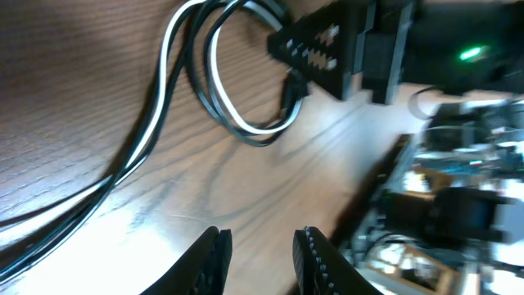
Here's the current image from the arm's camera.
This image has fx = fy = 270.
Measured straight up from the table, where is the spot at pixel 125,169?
It's 0.0 centimeters up.
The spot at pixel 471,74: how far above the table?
Its height is 15.5 centimeters.
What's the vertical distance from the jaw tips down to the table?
The tips are 11.4 centimeters up.
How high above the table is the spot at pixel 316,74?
Its height is 6.9 centimeters.
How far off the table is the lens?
The camera is at 17.8 centimeters.
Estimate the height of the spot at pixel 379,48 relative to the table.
Its height is 11.5 centimeters.
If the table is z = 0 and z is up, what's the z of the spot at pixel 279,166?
It's 0.0 centimeters up.
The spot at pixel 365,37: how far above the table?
Its height is 10.7 centimeters.
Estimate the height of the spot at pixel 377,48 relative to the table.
Its height is 11.4 centimeters.
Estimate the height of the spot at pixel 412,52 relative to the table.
It's 12.6 centimeters up.
